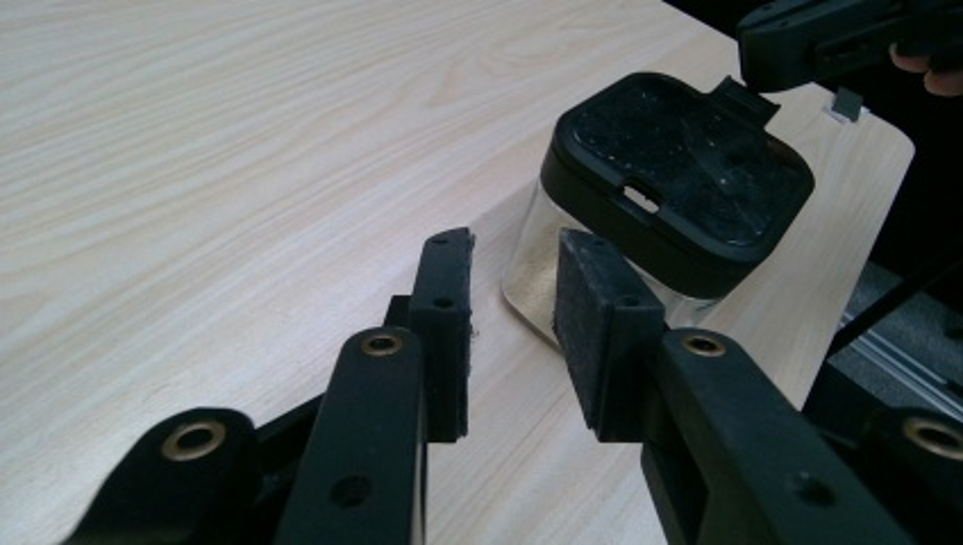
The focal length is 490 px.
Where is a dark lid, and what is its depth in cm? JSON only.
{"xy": [664, 146], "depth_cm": 15.4}
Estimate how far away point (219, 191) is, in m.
0.224
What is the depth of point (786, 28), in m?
0.176
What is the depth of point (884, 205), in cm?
32.2
